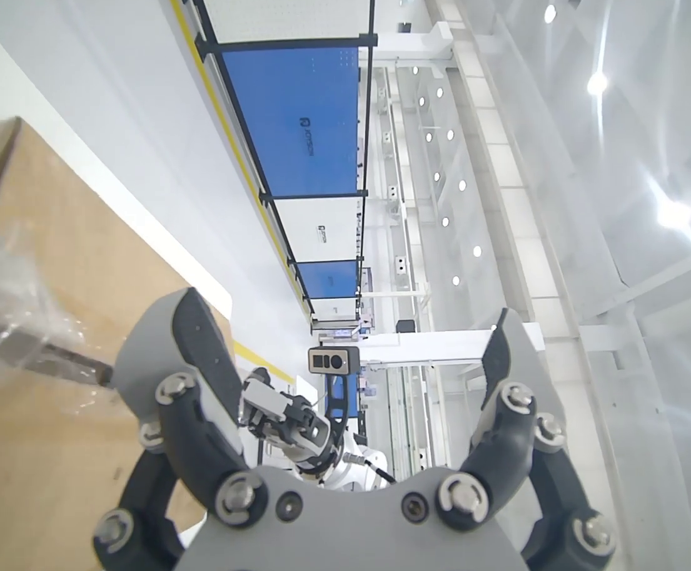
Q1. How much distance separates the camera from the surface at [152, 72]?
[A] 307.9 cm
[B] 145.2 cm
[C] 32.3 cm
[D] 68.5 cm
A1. B

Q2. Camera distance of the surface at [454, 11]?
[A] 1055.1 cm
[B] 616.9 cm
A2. B

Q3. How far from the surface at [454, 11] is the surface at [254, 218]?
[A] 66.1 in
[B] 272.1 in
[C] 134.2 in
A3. B

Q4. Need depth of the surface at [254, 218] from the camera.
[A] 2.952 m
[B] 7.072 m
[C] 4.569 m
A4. A

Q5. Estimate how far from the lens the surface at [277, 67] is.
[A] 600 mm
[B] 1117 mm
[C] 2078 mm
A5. C

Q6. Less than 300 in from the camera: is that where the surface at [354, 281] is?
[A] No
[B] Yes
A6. B

